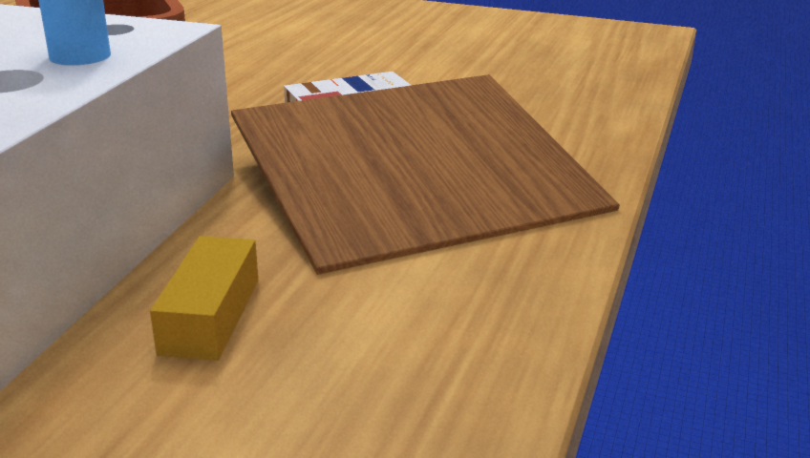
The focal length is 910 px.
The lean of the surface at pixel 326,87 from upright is 90°.
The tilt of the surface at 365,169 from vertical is 79°.
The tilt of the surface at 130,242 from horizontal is 90°.
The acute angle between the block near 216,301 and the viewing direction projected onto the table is 6°.
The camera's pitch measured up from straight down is 62°.
